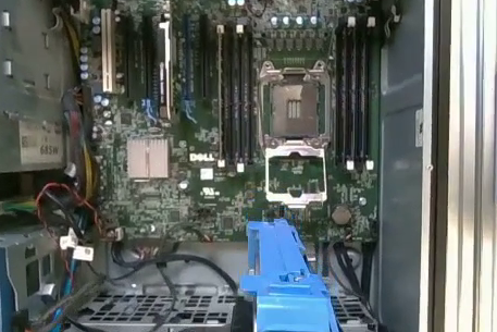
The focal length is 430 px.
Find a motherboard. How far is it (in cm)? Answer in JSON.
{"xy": [232, 81], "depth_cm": 46.2}
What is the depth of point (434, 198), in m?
0.33
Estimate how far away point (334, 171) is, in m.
0.47
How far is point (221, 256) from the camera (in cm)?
49.3
